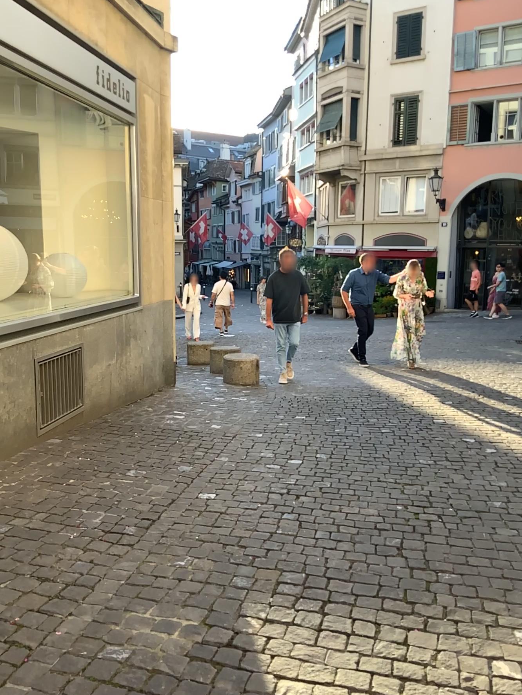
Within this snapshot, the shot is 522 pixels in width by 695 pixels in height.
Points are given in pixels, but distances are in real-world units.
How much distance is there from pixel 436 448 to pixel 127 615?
10.5ft

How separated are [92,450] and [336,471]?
5.78ft

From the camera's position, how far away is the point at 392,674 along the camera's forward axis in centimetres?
211

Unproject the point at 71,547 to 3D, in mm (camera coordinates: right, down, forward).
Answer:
(-900, 956, 2979)

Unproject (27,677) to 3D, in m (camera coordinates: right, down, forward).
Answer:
(-0.76, 1.07, 2.04)

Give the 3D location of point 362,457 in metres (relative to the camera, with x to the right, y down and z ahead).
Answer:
(0.76, 0.82, 4.71)

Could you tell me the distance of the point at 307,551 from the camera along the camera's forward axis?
306cm

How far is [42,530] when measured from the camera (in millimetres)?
3150

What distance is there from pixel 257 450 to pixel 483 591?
233 centimetres

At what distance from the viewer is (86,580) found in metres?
2.68

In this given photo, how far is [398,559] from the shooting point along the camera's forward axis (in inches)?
118

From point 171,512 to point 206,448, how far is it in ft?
4.34

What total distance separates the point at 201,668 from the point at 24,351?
289 centimetres

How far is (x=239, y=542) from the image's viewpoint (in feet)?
10.3

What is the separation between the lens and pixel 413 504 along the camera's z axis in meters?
3.75

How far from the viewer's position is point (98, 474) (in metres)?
4.05

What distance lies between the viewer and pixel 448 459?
15.3 feet

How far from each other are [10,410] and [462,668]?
10.8 ft
